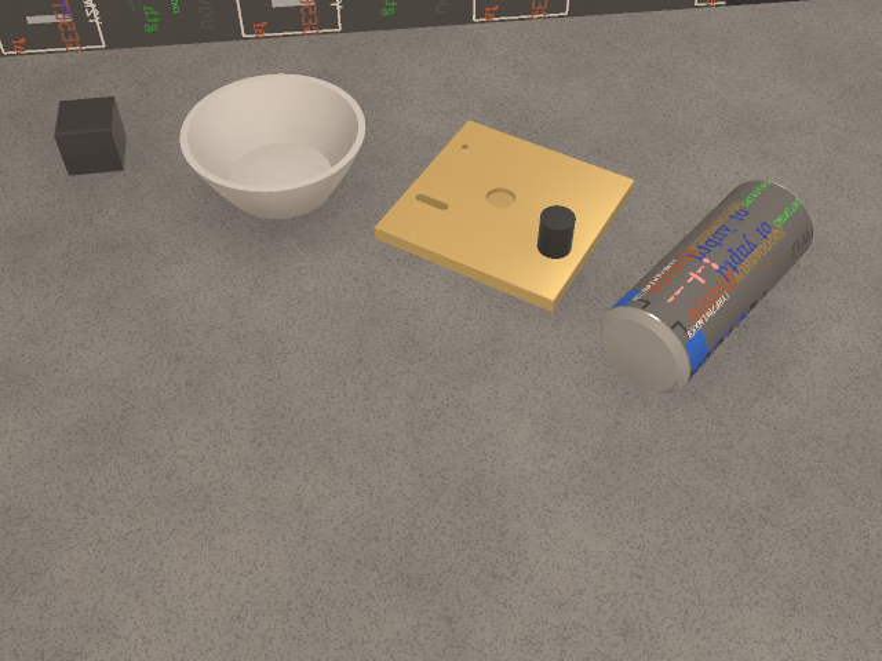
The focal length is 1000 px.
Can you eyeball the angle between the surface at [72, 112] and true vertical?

90°

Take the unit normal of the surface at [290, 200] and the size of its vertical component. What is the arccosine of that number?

64°

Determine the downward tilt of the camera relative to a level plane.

50°

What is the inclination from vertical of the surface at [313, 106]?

27°

